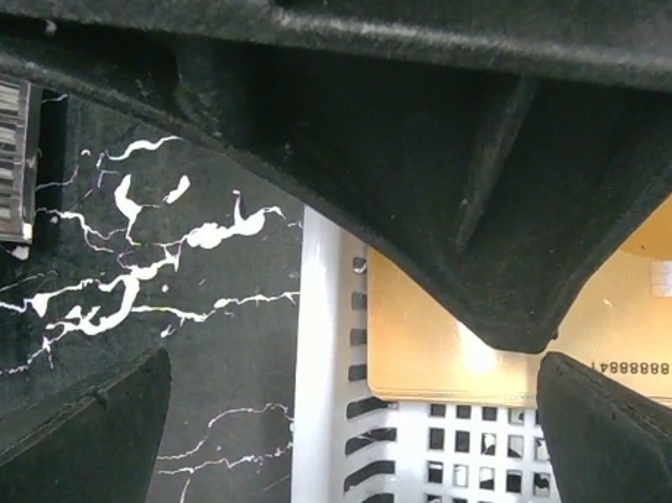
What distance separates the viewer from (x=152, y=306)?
21.6 centimetres

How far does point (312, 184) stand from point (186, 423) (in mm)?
137

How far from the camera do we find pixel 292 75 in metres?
0.089

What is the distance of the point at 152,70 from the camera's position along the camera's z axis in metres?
0.083

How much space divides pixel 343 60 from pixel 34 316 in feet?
0.618

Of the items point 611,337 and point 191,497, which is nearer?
point 611,337

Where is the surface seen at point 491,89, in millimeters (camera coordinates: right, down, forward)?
(20, -21, 83)

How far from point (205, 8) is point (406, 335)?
115mm

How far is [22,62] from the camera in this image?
78 mm

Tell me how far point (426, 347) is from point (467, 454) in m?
0.036

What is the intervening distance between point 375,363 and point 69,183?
0.136 metres

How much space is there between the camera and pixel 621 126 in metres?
0.086

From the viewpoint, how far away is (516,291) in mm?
115

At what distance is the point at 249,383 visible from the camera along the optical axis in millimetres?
202

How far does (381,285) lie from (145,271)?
92mm

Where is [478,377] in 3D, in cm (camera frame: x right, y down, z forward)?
(3.6, 3.2, 15.8)

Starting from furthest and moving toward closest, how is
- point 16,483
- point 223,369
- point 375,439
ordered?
point 223,369 → point 375,439 → point 16,483

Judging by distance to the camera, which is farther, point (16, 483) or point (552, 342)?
point (552, 342)

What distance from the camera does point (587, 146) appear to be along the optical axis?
0.091 m

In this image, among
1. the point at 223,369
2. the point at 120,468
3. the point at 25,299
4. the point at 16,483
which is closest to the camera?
the point at 16,483

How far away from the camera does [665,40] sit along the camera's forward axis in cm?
6.7

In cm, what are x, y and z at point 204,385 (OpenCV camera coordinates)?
(-4.3, 4.4, 20.7)

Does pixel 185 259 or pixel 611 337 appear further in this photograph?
pixel 185 259
